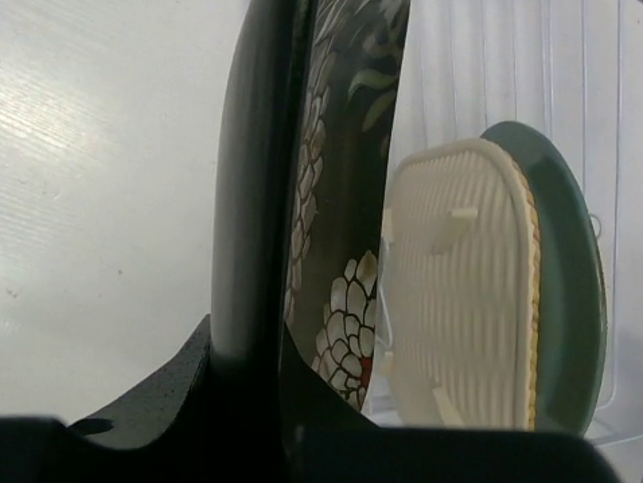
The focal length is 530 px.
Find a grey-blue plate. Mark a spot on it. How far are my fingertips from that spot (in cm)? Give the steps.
Where the fingertips would meet: pixel (247, 325), depth ~ 14.9 cm
Grey-blue plate: pixel (573, 289), depth ~ 25.8 cm
Forward = object depth - fingertip depth = 25.8 - 14.9 = 10.9 cm
Right of the fingertips ~ 15.7 cm
Down from the fingertips ~ -0.4 cm
Straight-line distance = sqrt(forward**2 + right**2 + down**2) = sqrt(10.9**2 + 15.7**2 + (-0.4)**2) = 19.1 cm
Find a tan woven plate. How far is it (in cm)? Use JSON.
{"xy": [462, 296], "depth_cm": 28.1}
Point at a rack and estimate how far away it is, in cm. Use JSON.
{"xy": [487, 16], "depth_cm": 45.5}
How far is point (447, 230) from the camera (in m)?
0.29
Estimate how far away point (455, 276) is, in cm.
28.6
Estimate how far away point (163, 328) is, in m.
0.41
